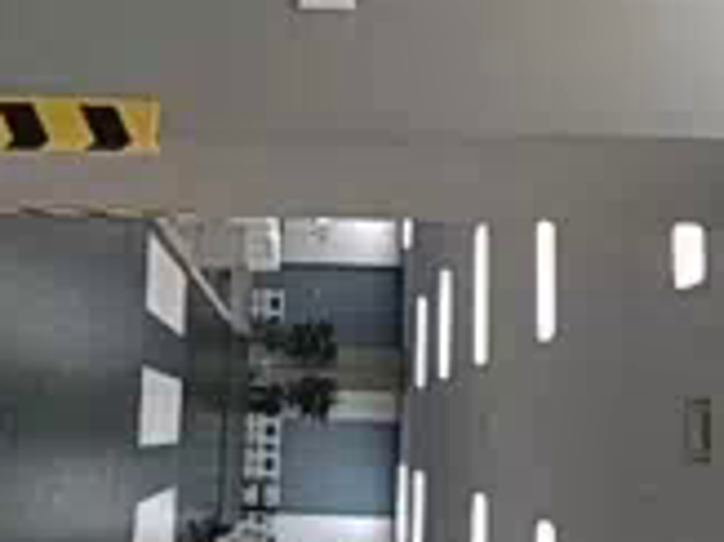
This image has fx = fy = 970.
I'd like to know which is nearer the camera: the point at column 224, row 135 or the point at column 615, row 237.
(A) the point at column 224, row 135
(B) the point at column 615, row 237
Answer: A
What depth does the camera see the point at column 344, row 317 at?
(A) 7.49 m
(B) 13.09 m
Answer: B
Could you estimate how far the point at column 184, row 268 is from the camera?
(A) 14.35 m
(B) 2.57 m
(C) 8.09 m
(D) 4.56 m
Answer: C
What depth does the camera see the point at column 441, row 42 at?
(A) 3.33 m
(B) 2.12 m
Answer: B
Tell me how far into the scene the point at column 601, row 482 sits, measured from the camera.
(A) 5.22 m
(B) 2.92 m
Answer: A
